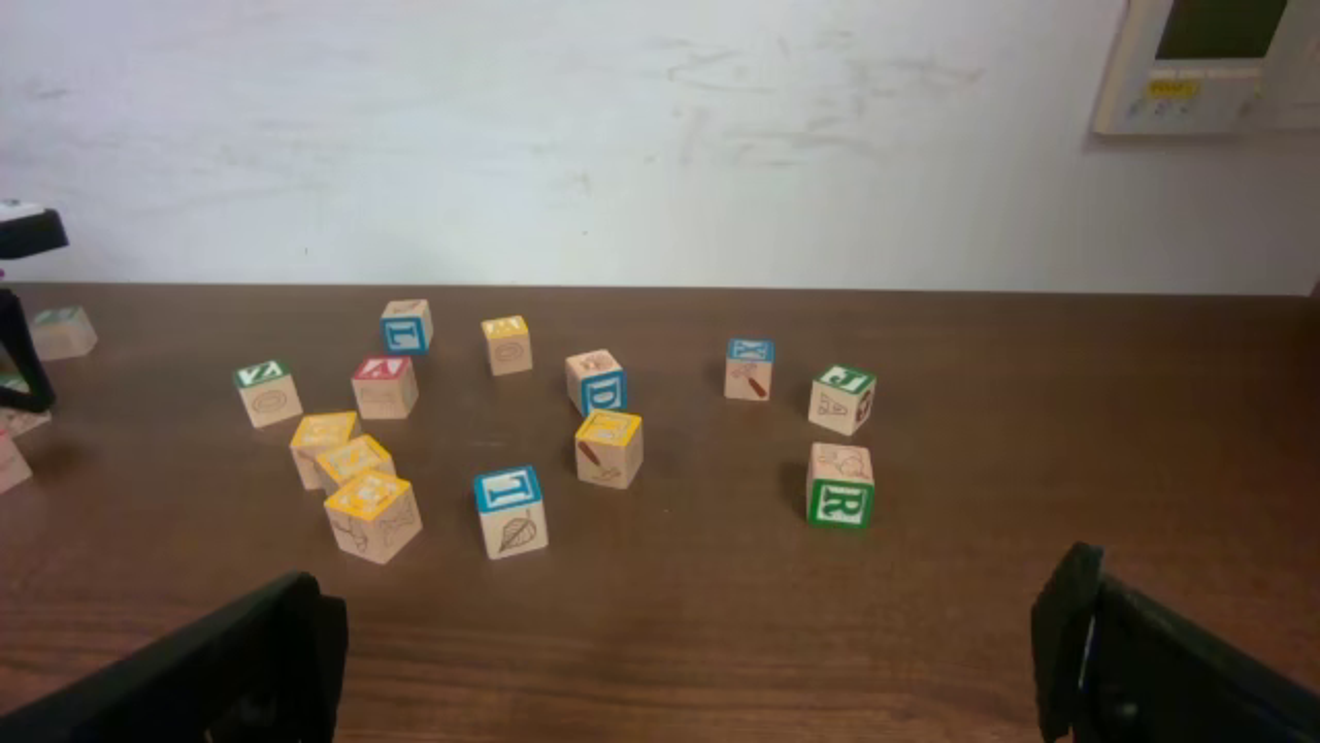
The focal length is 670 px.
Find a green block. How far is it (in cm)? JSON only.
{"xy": [840, 498], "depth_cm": 33.8}
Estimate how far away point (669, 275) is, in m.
0.625
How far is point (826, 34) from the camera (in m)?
0.521
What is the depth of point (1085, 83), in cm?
53.3
